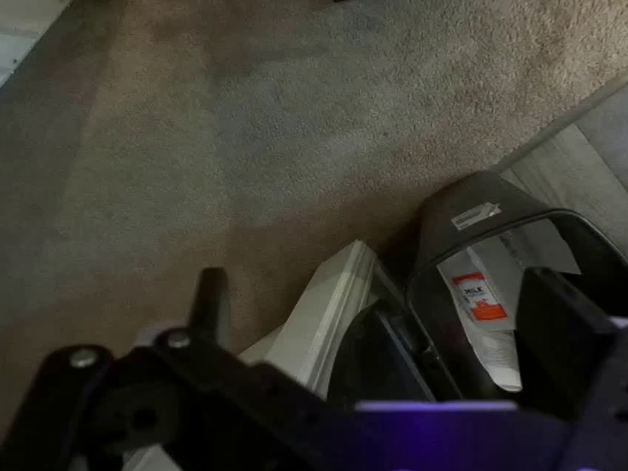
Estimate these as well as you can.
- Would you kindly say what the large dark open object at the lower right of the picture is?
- A trash bin
- Does the point at (180,405) sit beyond the 18 cm mark from the camera?
- nope
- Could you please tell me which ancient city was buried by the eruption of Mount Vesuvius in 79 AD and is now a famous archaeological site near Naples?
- The city was Pompeii.
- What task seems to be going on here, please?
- Throwing away an empty milk jug
- Which one is more distant from the lens: the spot @ (483,309) or the point at (188,344)?
- the spot @ (483,309)
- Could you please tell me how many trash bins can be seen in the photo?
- One trash bin
